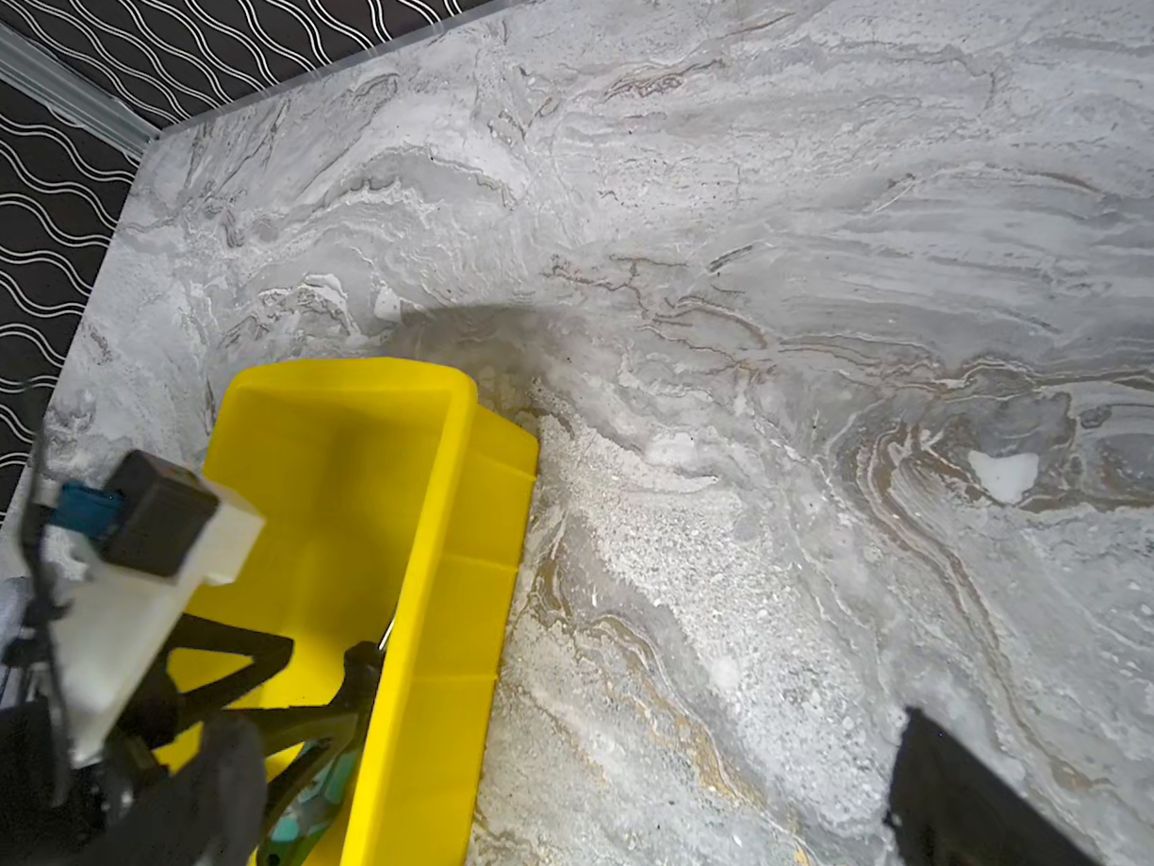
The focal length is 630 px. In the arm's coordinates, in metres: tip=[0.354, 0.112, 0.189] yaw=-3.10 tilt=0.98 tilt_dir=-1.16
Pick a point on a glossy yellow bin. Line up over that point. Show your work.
Glossy yellow bin: pixel (383, 473)
Where the gripper would land: (807, 716)
Offset right in the image: about -0.226 m
Offset up in the image: about 0.124 m
Image right, in the arm's axes = (cos(yaw), sin(yaw)) = (cos(-3.10), sin(-3.10)) = (-0.999, -0.042)
Image up, in the arm's axes = (-sin(yaw), cos(yaw)) = (0.042, -0.999)
Move = offset right * image right + offset up * image up = -0.226 * (-0.999, -0.042) + 0.124 * (0.042, -0.999) = (0.231, -0.114) m
New position = tip + move = (0.354, 0.112) + (0.231, -0.114) = (0.585, -0.002) m
Distance to move = sqrt(0.231^2 + (-0.114)^2) = 0.258 m
Lined up before moving (within 0.02 m)? 0.258 >= 0.02, so no
